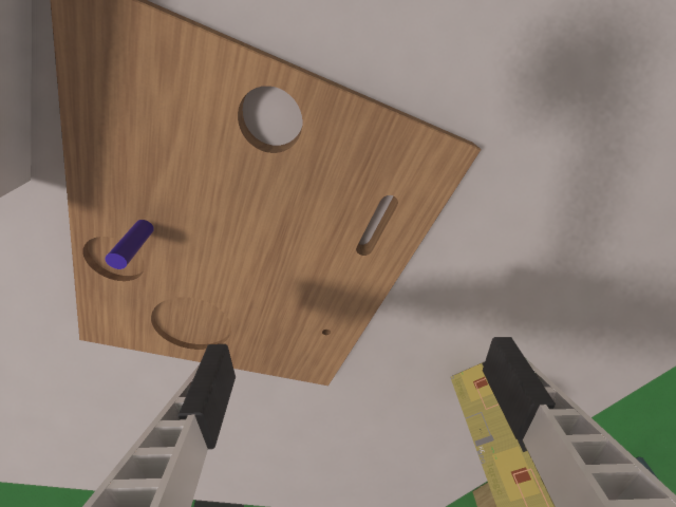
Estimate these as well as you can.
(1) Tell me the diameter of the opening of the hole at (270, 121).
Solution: 1.0in
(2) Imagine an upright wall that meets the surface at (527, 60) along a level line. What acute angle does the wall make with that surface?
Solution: 90°
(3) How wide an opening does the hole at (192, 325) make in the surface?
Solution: 1.8in
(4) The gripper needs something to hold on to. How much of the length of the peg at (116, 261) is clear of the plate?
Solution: 1.0in
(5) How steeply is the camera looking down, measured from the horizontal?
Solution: 54°
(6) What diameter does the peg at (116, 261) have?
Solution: 0.3in
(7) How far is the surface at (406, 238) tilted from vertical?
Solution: 90°
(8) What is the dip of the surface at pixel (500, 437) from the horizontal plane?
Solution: 90°
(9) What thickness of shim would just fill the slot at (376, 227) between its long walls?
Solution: 0.3in
